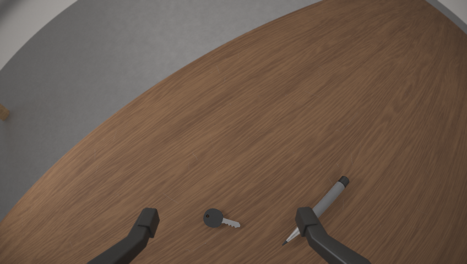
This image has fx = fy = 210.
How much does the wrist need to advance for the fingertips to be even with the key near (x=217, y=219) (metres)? ~0.077 m
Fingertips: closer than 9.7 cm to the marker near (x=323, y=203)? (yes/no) no
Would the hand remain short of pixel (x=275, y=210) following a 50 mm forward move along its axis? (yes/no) yes
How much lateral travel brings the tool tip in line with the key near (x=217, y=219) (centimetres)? left: 1.2 cm
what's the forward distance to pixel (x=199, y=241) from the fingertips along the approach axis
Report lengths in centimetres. ~6.0 cm
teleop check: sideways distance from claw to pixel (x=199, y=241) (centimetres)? left: 3.4 cm
